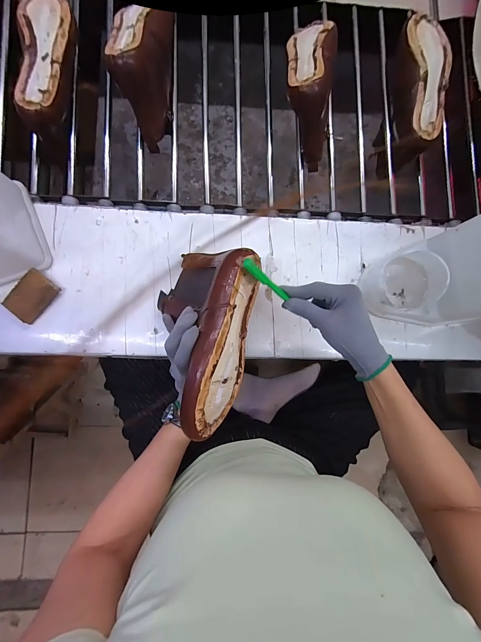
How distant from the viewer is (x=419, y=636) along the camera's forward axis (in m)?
0.167

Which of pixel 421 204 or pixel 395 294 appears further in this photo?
pixel 421 204

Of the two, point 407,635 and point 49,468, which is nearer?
point 407,635

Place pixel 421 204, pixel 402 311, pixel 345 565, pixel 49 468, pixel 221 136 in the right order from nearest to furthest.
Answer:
pixel 345 565, pixel 402 311, pixel 421 204, pixel 221 136, pixel 49 468

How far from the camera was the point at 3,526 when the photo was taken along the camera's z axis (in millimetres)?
1155

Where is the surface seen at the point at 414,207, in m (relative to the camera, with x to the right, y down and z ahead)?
(0.330, -0.215, 0.533)

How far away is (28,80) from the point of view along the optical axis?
0.422m

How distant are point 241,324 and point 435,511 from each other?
0.993 ft

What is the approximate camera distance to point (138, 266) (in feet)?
1.465

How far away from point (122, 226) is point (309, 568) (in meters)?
0.471

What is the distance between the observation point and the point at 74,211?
44.1cm

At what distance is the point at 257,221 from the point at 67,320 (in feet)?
1.109

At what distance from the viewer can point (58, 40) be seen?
1.435 ft

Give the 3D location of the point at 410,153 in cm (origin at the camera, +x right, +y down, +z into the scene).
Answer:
(32.0, -31.6, 53.0)

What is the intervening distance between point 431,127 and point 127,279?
0.577 meters

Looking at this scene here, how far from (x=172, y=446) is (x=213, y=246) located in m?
0.305

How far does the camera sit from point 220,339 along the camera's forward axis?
0.306m

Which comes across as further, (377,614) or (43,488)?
(43,488)

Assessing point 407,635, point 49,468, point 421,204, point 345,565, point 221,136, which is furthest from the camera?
point 49,468

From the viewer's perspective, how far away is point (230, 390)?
0.337 m

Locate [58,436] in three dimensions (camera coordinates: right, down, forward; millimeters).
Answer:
(-738, 468, 1143)

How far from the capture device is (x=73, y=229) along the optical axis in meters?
0.440

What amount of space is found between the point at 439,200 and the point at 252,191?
1.288ft
